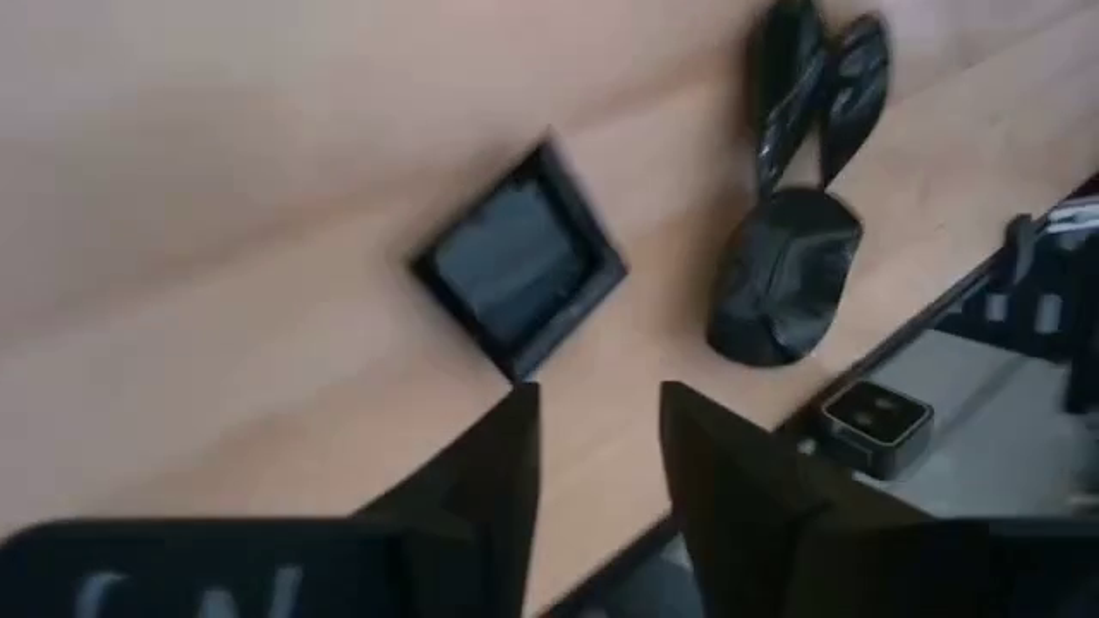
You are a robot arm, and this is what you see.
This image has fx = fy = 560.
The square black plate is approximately 6 cm in width.
